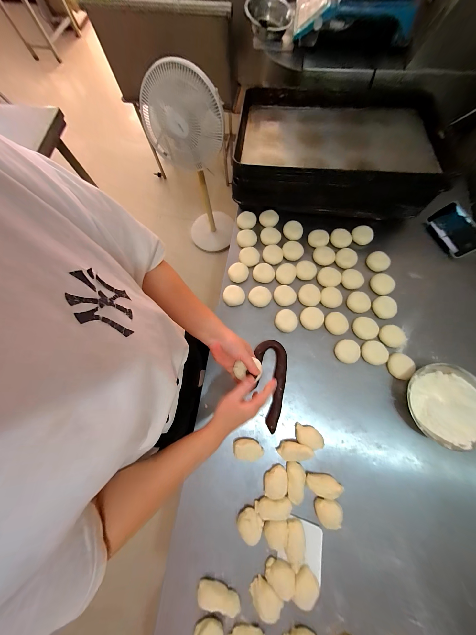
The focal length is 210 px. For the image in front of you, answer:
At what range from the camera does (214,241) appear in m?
1.607

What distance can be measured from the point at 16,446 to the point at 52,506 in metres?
0.074

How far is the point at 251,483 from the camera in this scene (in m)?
0.515

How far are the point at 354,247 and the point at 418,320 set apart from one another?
11.28 inches

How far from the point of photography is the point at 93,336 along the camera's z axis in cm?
19.6

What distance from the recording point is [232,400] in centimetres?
39.0

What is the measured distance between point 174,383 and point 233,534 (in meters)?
0.441

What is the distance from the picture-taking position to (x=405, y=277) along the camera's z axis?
628 mm

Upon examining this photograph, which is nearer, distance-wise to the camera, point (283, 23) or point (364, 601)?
point (364, 601)

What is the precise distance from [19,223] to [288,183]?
59.5cm

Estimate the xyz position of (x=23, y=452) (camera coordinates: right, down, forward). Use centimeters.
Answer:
(-16.1, 10.1, 15.4)

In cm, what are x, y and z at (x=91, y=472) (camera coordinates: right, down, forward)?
(-14.3, 15.0, 20.0)

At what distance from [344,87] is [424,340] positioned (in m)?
0.846

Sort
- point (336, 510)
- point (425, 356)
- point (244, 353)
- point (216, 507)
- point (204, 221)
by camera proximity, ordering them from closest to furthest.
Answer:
point (244, 353) → point (336, 510) → point (216, 507) → point (425, 356) → point (204, 221)

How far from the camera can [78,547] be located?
23.2 centimetres

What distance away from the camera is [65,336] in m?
0.178

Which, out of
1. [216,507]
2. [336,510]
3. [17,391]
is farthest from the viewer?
[216,507]

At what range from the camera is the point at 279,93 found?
2.305 feet

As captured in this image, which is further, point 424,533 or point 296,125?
point 296,125

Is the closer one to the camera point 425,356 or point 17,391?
point 17,391

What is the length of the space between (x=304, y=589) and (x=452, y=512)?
398 millimetres

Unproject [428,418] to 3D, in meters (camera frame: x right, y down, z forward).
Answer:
(0.474, 0.251, 0.511)

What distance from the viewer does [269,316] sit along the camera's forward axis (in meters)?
0.614
